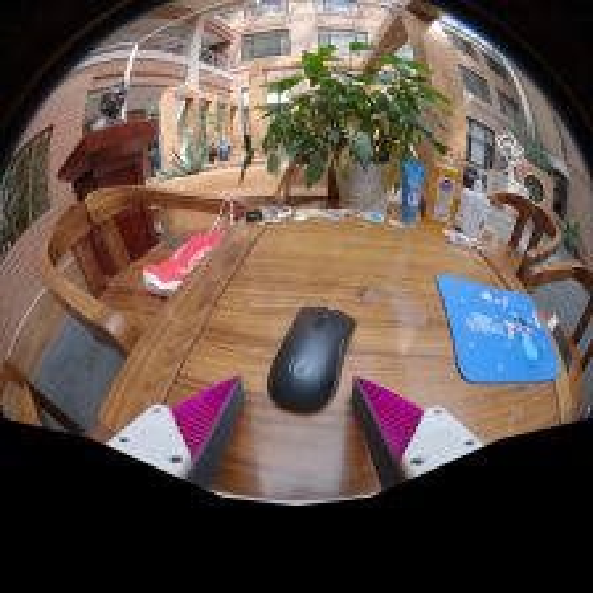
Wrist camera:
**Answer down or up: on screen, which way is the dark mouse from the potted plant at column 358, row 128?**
Down.

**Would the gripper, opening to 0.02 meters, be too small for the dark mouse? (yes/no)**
Yes.

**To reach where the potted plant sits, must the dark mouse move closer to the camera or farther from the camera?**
Farther.

